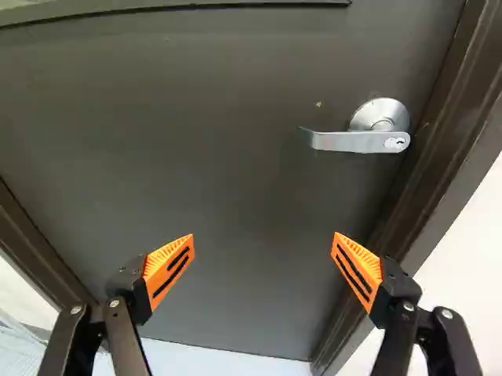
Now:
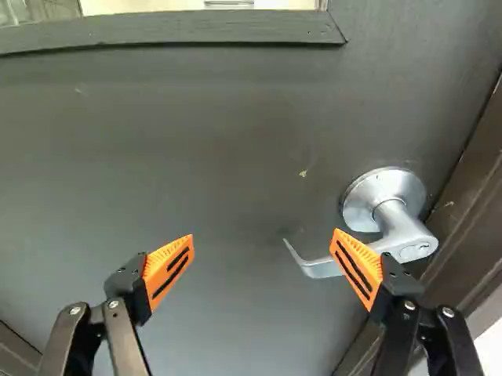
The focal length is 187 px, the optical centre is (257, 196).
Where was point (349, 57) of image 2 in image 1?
[353, 14]
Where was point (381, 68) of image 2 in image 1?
[373, 20]
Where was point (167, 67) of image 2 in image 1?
[228, 24]
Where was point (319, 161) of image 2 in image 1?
[330, 93]
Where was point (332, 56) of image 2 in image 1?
[340, 13]
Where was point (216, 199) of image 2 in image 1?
[253, 128]
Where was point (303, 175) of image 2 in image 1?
[318, 105]
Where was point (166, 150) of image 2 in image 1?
[221, 88]
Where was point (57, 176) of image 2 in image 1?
[139, 112]
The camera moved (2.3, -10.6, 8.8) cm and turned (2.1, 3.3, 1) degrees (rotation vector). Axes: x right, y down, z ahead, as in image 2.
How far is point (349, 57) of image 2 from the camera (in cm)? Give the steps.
In image 1: (353, 14)
Lens distortion: too large to triangulate
Depth ≈ 15.3 cm
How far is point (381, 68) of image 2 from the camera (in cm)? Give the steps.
In image 1: (373, 20)
Lens distortion: too large to triangulate
Depth ≈ 15.5 cm
